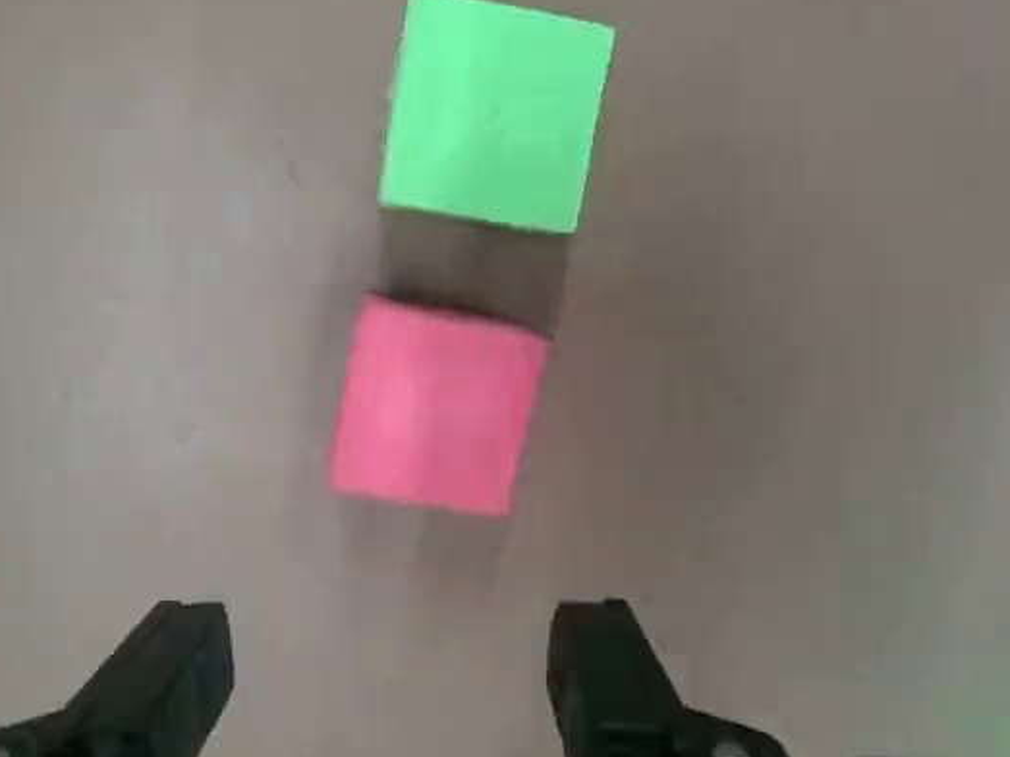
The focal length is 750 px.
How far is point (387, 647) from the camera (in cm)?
31.0
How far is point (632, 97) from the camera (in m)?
0.28
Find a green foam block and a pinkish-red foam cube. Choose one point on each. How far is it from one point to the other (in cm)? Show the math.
Green foam block: at (501, 82), depth ≈ 21.4 cm
Pinkish-red foam cube: at (441, 387), depth ≈ 23.2 cm
Difference in the image plane ≈ 8.9 cm
Depth difference = 23.2 - 21.4 = 1.8 cm
Straight-line distance = sqrt(difference in the image plane^2 + depth difference^2) = sqrt(8.9^2 + 1.8^2) = 9.1 cm
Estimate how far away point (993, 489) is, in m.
0.32
